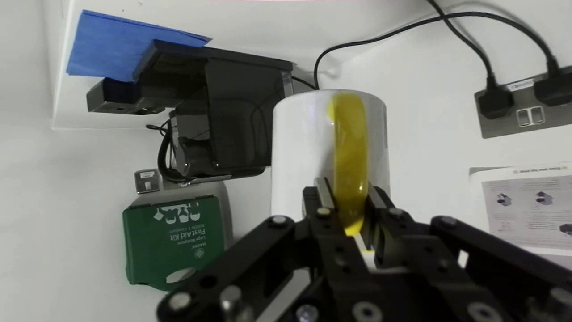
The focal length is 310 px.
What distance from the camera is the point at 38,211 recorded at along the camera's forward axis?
3.336ft

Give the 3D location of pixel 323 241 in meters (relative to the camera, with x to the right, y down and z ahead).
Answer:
(0.014, 0.027, 0.101)

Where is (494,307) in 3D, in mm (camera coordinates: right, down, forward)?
(49, 34, 71)

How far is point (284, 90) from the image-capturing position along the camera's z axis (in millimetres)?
715

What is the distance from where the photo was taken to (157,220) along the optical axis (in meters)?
1.130

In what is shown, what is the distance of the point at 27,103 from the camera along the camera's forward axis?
3.337ft

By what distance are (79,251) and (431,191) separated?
3.698 ft

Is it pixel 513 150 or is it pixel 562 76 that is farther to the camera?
pixel 513 150

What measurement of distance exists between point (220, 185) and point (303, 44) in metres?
0.846

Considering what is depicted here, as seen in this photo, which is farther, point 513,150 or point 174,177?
point 174,177

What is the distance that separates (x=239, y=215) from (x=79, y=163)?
621 millimetres

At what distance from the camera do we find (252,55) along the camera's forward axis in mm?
666

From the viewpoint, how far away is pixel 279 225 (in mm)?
117

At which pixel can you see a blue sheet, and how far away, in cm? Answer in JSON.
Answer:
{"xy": [116, 44], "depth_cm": 53.9}

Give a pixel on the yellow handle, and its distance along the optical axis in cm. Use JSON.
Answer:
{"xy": [350, 148], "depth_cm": 15.0}

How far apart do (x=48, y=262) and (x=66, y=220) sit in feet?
0.467

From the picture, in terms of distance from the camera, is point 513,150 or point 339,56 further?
point 339,56

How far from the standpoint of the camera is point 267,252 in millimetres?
103

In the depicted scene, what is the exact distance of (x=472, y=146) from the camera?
0.574 metres
